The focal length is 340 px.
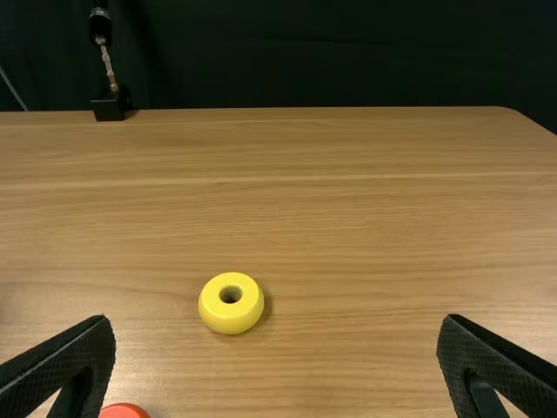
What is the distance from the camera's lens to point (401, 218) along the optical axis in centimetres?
35.4

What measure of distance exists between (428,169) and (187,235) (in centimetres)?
31.1

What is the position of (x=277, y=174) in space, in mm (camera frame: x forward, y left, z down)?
(420, -5, -45)

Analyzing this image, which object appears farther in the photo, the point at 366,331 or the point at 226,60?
the point at 226,60

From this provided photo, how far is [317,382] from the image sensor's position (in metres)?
0.219

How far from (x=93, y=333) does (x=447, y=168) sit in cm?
45.0

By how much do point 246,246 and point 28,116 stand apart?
0.505m

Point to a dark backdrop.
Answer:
[348,52]

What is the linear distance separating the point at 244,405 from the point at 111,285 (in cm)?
15.1

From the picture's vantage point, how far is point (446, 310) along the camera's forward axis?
26.4 centimetres

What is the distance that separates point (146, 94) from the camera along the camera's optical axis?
0.683m

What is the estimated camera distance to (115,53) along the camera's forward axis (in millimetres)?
639

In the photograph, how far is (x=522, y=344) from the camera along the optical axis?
24.1 centimetres

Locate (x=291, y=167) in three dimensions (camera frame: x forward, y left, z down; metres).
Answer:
(0.434, -0.023, -0.055)

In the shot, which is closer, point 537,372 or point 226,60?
point 537,372

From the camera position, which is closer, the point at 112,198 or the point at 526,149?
the point at 112,198

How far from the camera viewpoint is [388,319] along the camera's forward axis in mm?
258

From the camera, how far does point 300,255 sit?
31.1 centimetres
